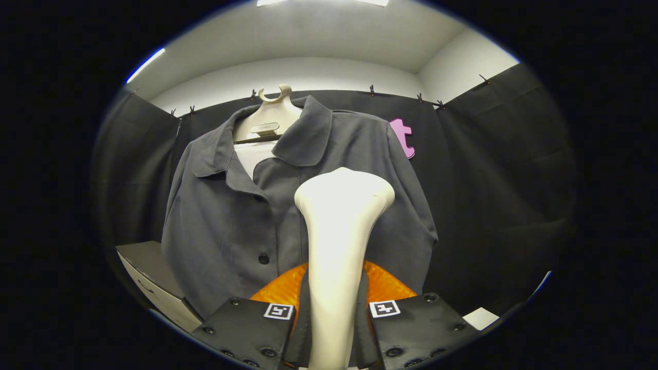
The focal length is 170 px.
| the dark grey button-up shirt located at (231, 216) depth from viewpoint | 0.187 m |
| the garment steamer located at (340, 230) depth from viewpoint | 0.118 m |
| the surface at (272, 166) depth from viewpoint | 0.202 m |
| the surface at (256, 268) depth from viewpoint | 0.173 m |
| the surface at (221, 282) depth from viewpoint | 0.168 m |
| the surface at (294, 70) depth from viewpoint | 1.329 m |
